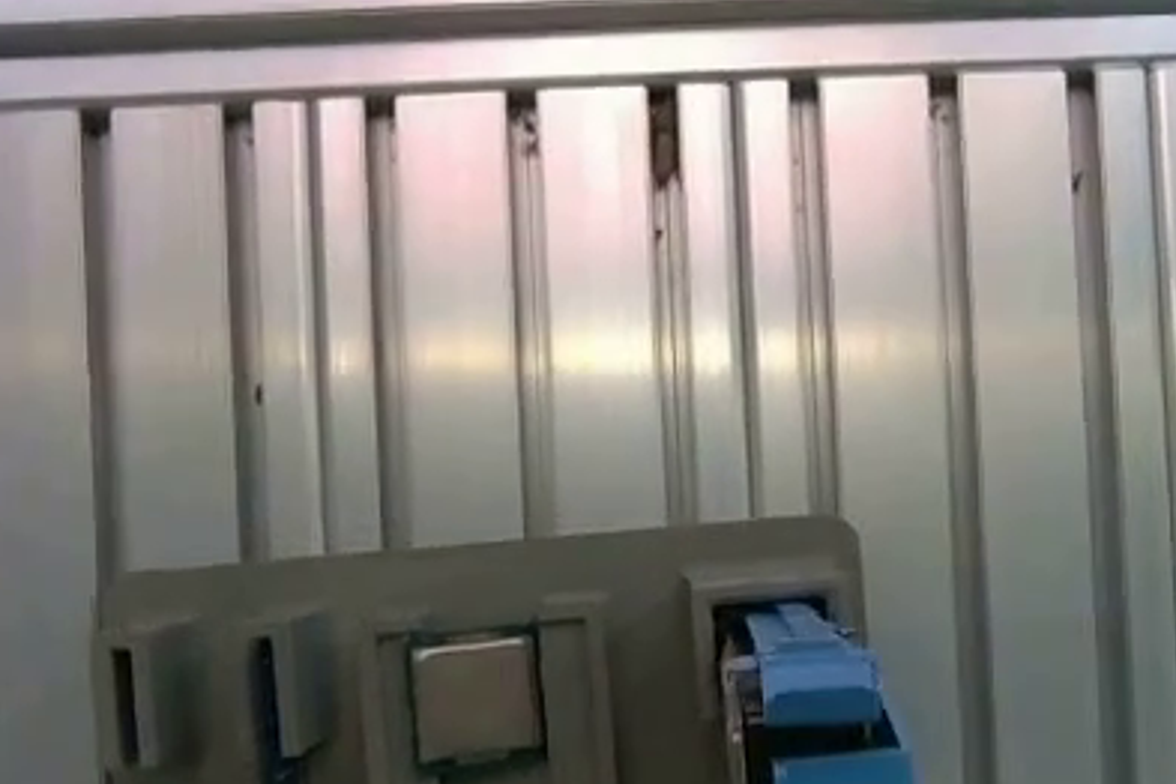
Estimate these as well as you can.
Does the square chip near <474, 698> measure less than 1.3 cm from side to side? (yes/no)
No
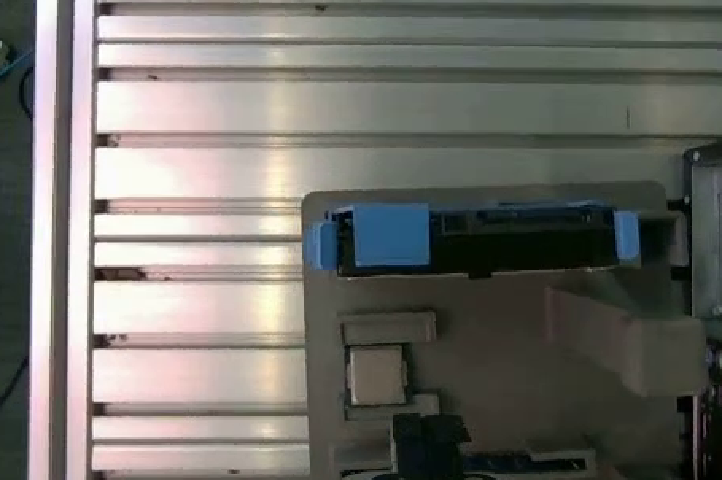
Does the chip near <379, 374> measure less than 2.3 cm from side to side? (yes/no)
No
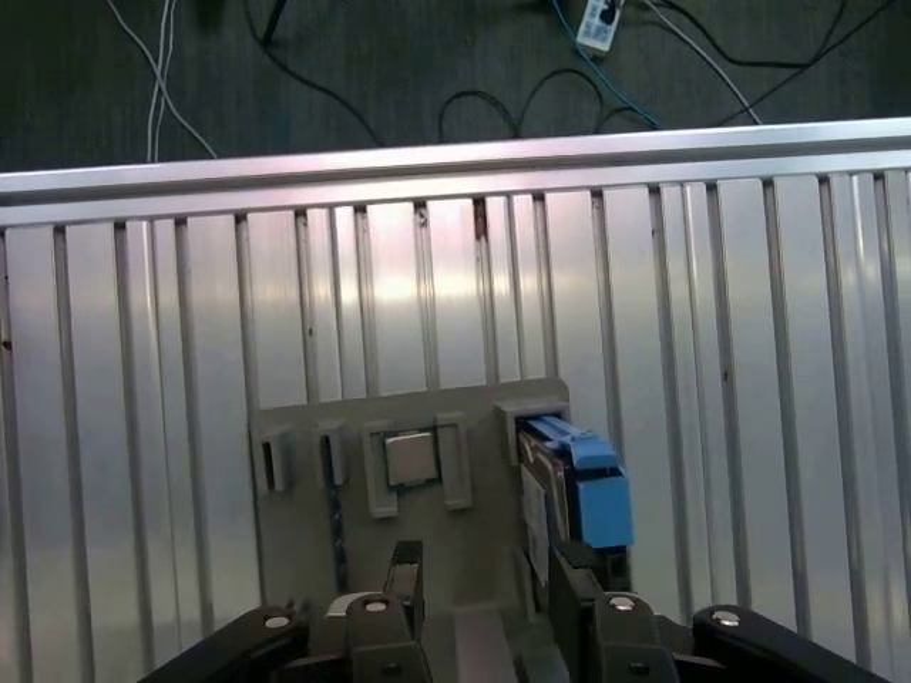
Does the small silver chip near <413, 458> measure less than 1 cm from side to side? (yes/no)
No
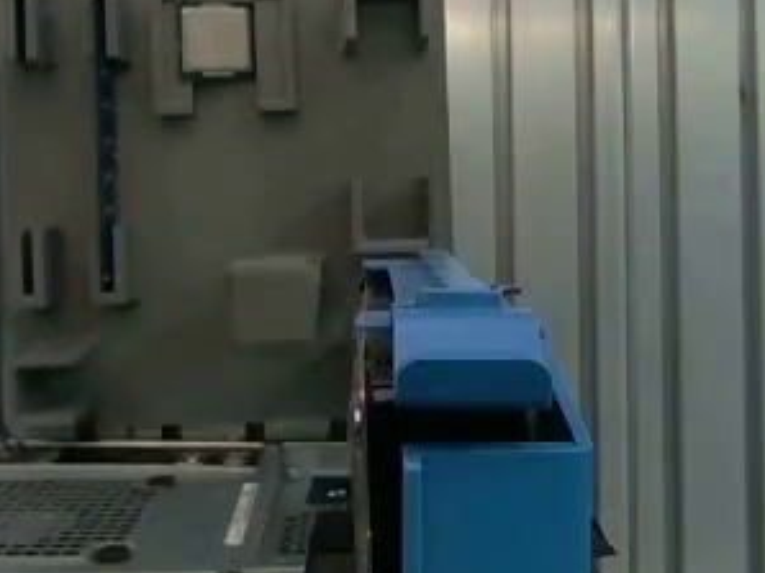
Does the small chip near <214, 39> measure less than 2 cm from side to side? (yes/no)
No
